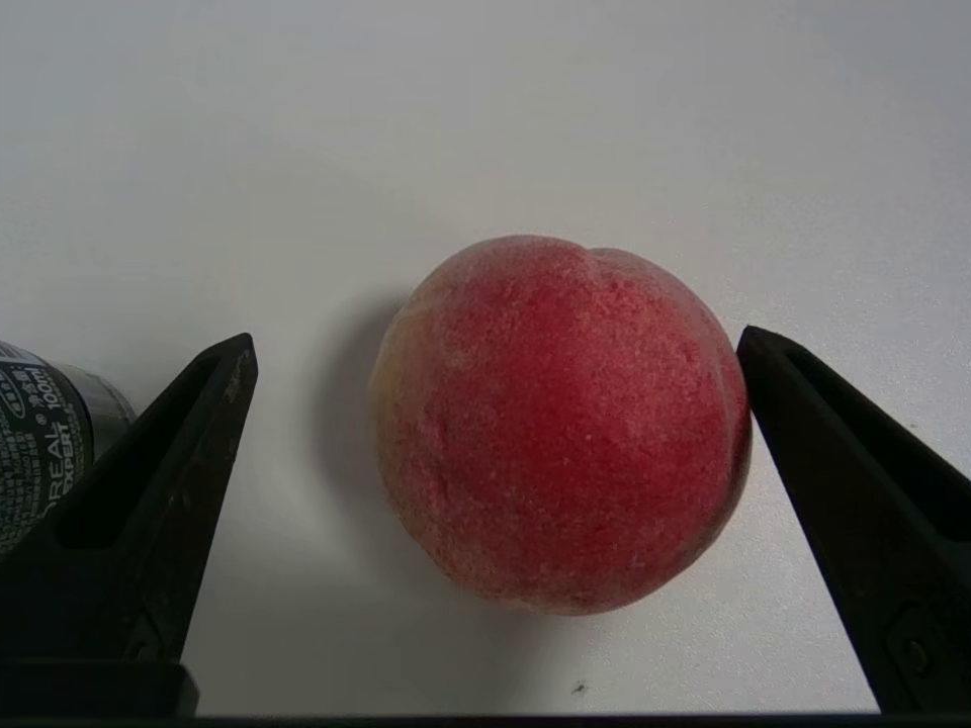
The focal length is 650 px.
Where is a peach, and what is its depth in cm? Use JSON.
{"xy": [559, 413], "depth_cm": 10.4}
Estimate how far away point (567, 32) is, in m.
0.19
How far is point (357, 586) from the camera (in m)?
0.17
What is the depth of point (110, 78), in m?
0.20
